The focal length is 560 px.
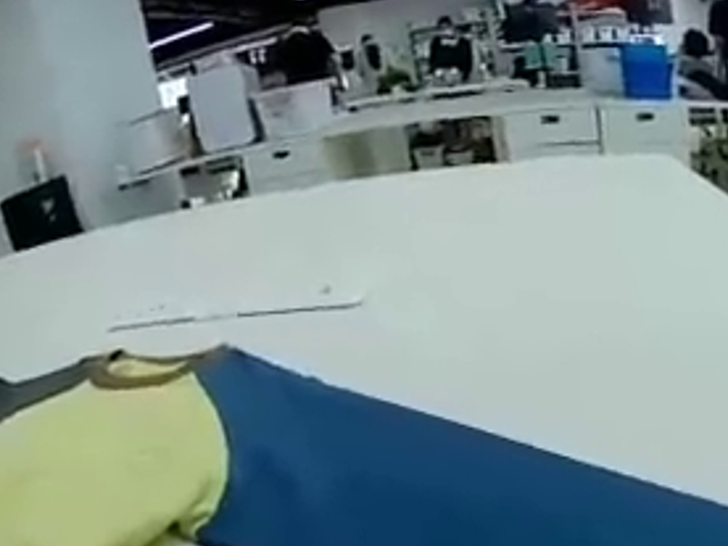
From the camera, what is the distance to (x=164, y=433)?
33.5 centimetres

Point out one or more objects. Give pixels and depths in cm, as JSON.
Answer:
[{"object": "limp yellow garment", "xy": [32, 518], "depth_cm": 24.8}]

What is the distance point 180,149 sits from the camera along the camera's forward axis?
269.3 centimetres

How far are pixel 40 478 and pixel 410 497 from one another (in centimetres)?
24.3

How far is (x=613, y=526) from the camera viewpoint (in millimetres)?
204

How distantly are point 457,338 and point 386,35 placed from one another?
6612 millimetres

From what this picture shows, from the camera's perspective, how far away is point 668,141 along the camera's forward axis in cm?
203.8

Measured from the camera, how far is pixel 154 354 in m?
0.478

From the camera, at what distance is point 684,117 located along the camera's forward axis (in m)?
1.994

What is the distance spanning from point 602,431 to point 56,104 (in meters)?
2.997

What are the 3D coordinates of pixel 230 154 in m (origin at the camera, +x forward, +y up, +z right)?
(2.491, 0.559, -0.607)

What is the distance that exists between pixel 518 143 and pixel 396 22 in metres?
4.764

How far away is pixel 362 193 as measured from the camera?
3.148 ft

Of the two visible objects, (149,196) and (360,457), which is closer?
(360,457)

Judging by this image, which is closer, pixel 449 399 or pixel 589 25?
pixel 449 399

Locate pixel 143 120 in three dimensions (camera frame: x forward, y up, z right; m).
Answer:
(2.598, 0.802, -1.098)

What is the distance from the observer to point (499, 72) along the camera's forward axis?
5.653m

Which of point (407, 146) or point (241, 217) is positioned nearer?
point (241, 217)
